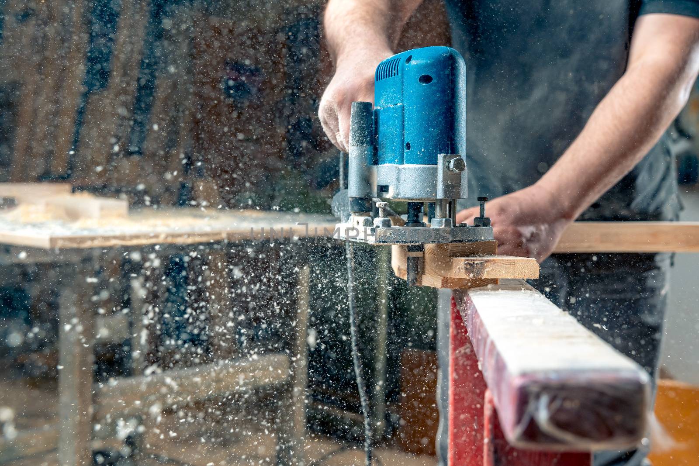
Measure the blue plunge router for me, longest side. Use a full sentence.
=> The true length of the blue plunge router, not its pixel size, is 27.1 cm.
